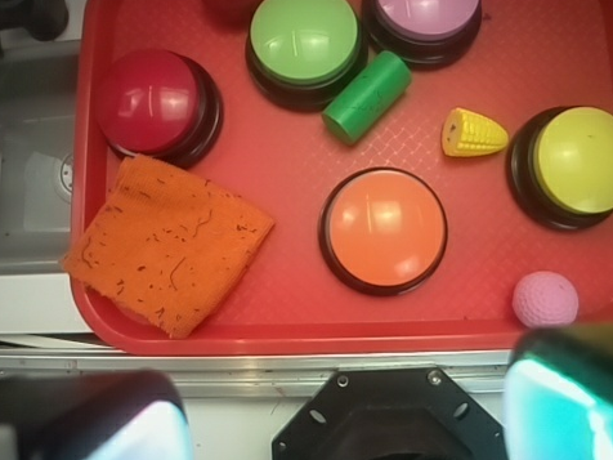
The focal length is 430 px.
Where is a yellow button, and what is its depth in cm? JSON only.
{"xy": [582, 161], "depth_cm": 26.9}
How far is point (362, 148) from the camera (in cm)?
30.7
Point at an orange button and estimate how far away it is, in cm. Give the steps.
Location: (384, 226)
Edges: (322, 221), (445, 242)
Span in pixels = √((445 − 322)² + (242 − 221)²) = 125 px
Physical span ≈ 8.0 cm
Distance = focal length × physical span / span in pixels = 430 × 8.0 / 125 = 27.5 cm
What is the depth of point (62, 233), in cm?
30.2
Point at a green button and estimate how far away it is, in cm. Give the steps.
Location: (305, 38)
Edges: (249, 36), (361, 36)
Span in pixels = 361 − 249 = 112 px
Physical span ≈ 7.4 cm
Distance = focal length × physical span / span in pixels = 430 × 7.4 / 112 = 28.4 cm
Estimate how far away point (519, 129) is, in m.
0.308
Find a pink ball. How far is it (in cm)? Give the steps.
Location: (546, 299)
Edges: (511, 299), (578, 299)
Span in pixels = 578 − 511 = 67 px
Physical span ≈ 4.1 cm
Distance = focal length × physical span / span in pixels = 430 × 4.1 / 67 = 26.3 cm
